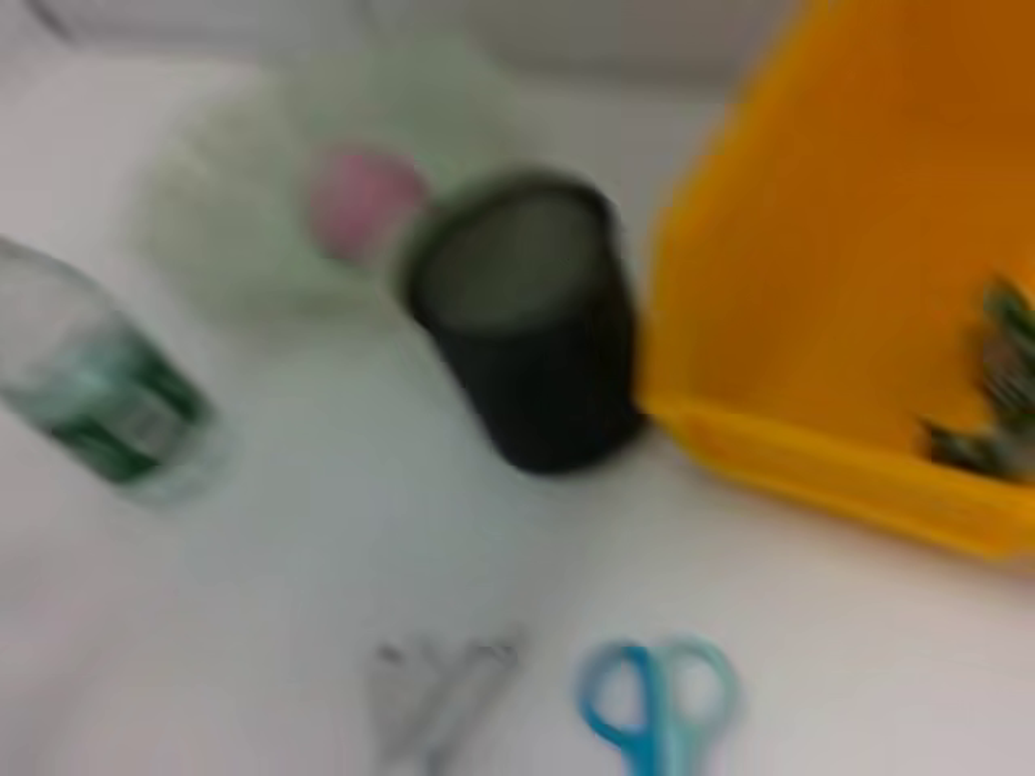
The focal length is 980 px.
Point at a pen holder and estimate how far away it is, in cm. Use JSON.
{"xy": [524, 340], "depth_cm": 33.6}
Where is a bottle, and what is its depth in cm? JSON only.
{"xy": [97, 404], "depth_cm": 40.2}
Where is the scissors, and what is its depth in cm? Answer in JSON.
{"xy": [654, 704], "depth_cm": 33.4}
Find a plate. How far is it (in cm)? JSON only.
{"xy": [245, 244], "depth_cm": 54.3}
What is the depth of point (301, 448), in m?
0.462
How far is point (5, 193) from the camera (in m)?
0.728
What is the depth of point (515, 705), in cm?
35.0
